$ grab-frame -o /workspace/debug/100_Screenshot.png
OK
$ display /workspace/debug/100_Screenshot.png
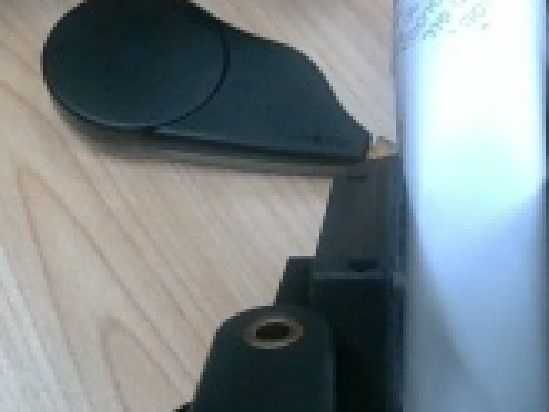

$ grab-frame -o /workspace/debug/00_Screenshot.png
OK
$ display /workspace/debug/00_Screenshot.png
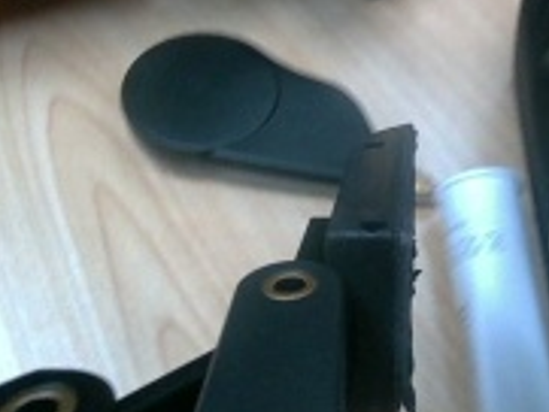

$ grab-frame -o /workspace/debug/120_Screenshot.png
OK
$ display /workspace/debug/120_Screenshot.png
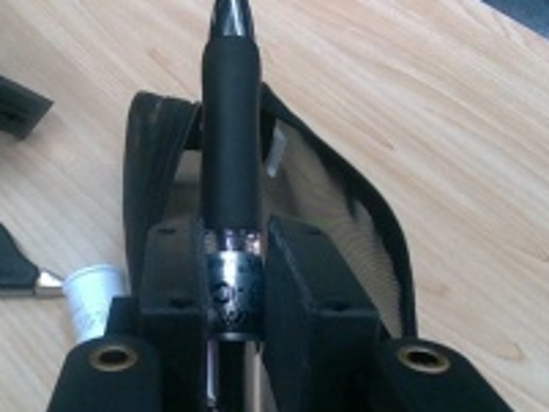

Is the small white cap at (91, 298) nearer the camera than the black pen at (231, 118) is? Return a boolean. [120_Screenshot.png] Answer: False
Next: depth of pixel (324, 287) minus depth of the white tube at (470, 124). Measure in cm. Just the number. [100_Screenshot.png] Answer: -2.2
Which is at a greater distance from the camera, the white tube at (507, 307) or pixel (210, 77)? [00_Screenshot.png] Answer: pixel (210, 77)
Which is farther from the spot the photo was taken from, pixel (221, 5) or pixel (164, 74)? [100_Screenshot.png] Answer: pixel (221, 5)
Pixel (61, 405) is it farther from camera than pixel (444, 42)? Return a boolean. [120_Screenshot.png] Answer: False
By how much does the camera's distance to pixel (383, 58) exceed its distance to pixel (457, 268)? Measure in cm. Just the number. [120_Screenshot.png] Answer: 10.1
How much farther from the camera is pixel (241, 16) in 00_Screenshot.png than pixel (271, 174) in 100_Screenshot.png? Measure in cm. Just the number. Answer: 4.7
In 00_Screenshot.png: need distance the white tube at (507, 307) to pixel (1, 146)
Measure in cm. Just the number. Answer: 16.0
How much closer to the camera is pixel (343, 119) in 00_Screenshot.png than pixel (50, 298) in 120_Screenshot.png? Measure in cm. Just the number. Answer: 3.3
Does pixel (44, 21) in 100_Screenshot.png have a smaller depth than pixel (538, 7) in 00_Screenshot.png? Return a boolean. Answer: False
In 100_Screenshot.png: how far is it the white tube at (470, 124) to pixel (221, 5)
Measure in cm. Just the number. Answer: 14.8
